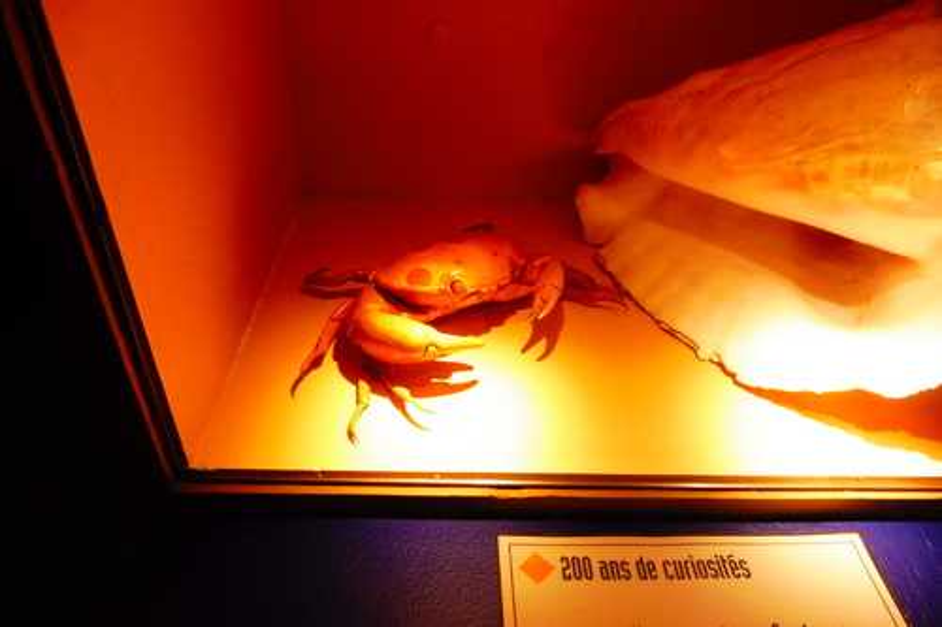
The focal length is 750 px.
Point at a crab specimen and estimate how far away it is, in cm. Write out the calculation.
Position in the image: (438, 296)
Edges: (302, 364), (615, 289)
Apparent span = √((615 - 302)² + (364 - 289)²) = 322 px
Real span ≈ 16.0 cm
Distance = focal length × real span / apparent span = 750 × 16.0 / 322 = 37.3 cm
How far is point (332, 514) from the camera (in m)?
0.319
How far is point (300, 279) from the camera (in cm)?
44.1
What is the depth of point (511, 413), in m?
0.350
